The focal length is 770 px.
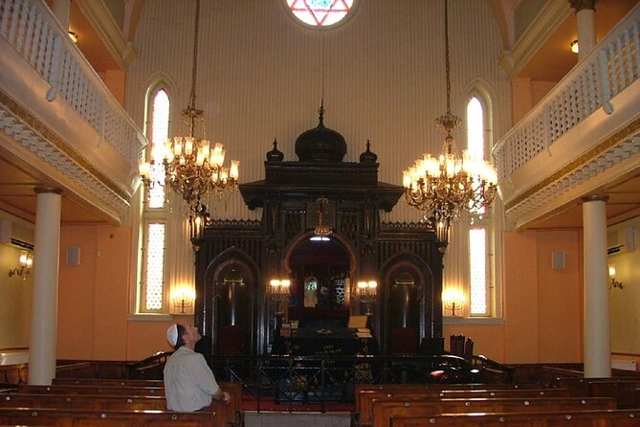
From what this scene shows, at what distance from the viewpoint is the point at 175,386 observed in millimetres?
7621

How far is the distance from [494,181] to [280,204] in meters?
6.47

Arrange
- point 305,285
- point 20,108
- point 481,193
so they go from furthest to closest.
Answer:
point 305,285, point 481,193, point 20,108

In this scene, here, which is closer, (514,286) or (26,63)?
(26,63)

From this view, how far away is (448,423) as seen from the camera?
7078 mm

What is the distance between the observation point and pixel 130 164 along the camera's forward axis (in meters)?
18.1

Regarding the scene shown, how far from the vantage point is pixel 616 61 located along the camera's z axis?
1245cm

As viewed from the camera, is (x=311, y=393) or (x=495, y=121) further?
(x=495, y=121)

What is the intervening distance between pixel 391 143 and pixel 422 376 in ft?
21.7

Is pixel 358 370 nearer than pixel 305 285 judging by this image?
Yes

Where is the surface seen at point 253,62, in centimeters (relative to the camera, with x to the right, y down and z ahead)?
(-173, -396, 2022)

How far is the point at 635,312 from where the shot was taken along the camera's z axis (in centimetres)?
1678

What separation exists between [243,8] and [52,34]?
8514 millimetres

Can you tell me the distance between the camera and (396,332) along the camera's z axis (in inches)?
725

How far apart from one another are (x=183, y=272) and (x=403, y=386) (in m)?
9.69

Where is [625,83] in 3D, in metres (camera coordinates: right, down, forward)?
(4.71, -2.00, 11.89)

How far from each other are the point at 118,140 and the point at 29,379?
5.82 metres

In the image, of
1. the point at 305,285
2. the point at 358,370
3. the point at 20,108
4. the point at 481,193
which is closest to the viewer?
the point at 20,108

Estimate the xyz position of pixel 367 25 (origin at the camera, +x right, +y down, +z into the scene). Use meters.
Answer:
(1.28, -5.02, 20.55)

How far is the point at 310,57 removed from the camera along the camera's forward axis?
2033cm

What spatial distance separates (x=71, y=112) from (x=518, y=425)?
962cm

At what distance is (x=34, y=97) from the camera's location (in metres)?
11.7

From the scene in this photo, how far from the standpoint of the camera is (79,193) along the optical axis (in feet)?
48.7
